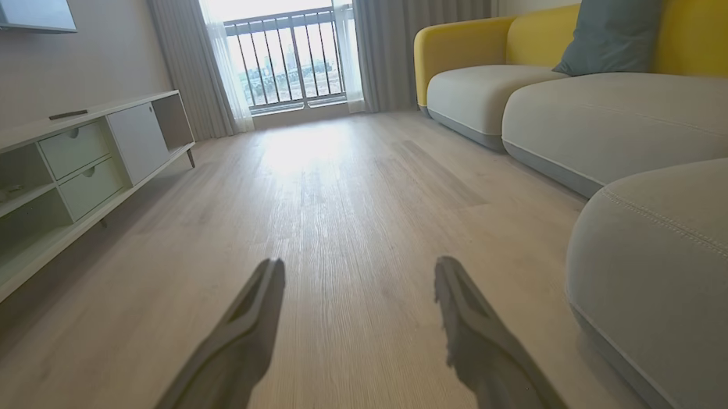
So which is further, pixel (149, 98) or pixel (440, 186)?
pixel (149, 98)

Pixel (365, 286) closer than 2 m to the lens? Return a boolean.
true

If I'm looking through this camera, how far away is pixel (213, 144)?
3.28 m

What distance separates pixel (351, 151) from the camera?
2.40 m

